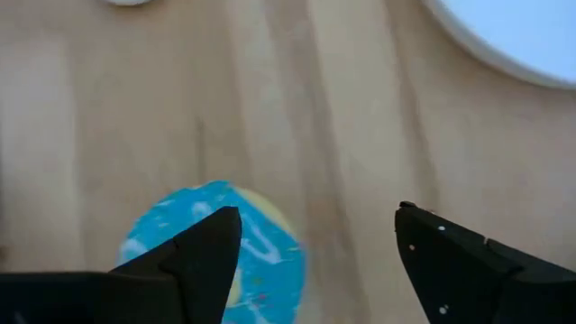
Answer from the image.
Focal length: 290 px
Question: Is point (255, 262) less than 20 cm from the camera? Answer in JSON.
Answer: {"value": true}

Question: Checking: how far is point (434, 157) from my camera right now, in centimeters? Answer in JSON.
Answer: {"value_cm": 15}

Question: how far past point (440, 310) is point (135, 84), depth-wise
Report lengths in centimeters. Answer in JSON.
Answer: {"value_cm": 8}

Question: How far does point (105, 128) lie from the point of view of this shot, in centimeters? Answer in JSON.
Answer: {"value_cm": 16}

